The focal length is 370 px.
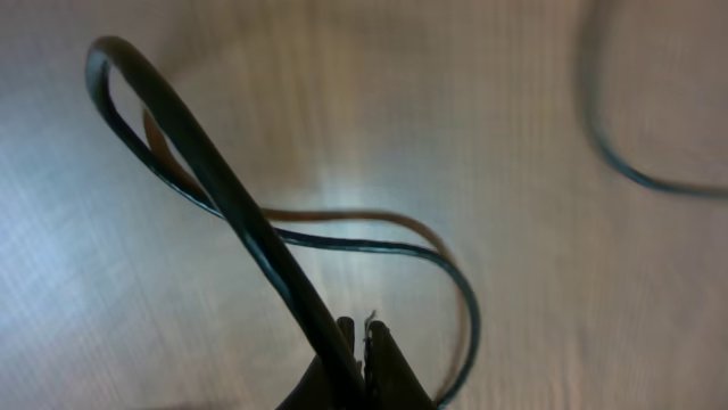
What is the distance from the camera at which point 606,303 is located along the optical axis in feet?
0.686

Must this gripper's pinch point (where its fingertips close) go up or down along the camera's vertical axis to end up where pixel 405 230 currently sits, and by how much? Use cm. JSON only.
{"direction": "up", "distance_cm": 2.3}

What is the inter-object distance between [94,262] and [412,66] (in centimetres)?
13.8

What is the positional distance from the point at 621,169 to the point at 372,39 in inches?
5.36

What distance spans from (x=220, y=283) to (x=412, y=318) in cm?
9.0

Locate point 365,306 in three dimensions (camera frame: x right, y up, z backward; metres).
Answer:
(0.000, -0.046, -0.170)

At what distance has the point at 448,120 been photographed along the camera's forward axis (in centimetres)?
14.7

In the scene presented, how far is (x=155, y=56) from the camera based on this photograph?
0.383ft

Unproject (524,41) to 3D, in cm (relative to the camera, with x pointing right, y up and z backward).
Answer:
(6.2, 6.4, -14.3)

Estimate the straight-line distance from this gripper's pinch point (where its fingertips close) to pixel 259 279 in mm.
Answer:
72

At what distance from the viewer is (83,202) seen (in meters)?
0.127

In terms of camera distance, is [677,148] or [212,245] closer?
[212,245]

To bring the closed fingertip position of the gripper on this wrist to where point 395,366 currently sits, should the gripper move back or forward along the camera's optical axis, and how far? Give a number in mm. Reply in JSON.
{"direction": "back", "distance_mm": 28}

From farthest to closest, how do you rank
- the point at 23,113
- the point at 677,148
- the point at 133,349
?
the point at 677,148
the point at 133,349
the point at 23,113

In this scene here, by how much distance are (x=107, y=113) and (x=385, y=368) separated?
0.117 m

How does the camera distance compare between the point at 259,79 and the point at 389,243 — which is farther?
the point at 389,243

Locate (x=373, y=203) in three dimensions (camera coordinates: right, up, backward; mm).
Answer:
(3, 1, -152)

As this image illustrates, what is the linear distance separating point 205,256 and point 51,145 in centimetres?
6.1

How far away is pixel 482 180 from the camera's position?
6.32 inches

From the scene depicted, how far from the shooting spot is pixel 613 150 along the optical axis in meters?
0.172

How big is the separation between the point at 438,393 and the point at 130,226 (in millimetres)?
173

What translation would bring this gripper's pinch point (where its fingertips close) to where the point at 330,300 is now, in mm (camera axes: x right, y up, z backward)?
(-15, -8, -69)

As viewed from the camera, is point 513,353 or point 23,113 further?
point 513,353

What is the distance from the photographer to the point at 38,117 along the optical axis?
115 millimetres

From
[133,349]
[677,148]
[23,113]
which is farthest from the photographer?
[677,148]

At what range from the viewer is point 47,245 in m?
0.129

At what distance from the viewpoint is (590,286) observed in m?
0.201
